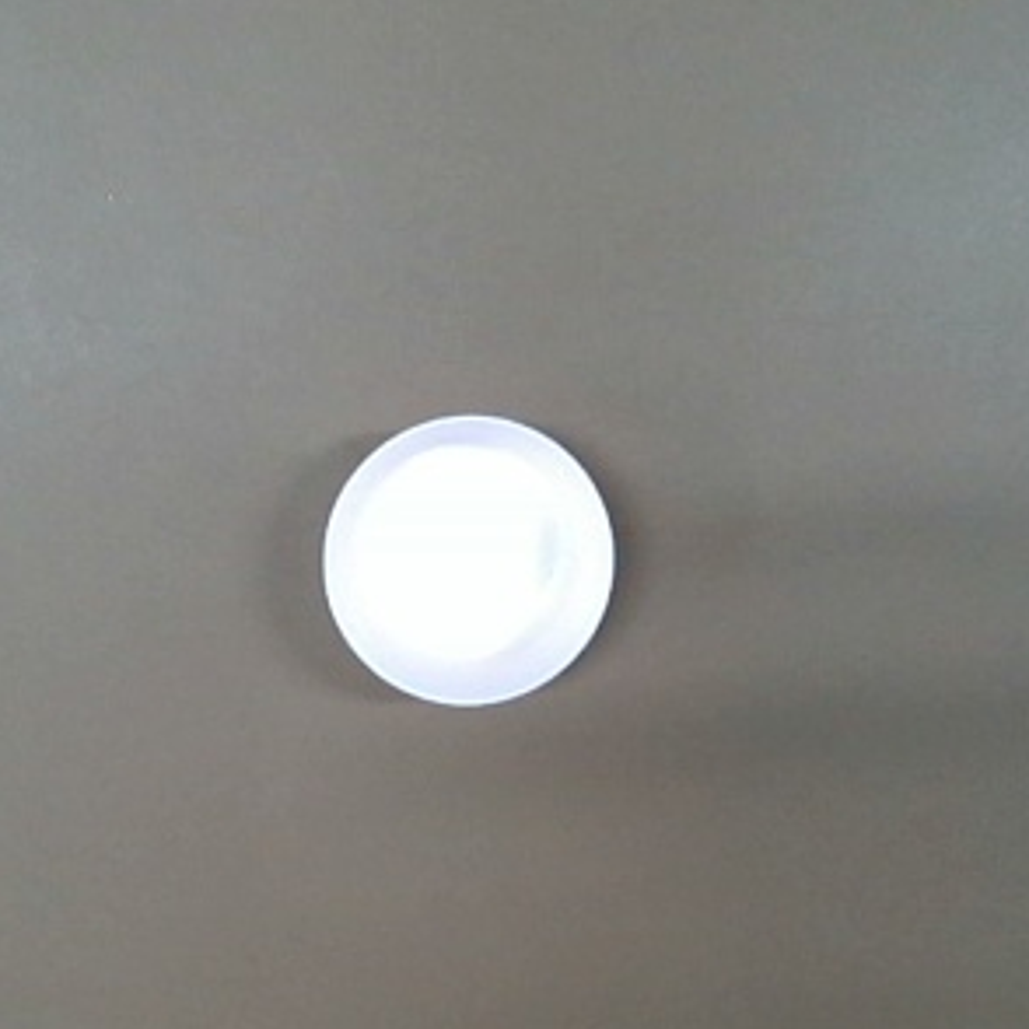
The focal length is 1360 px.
Measured across, the white bowl comes to 13 cm.
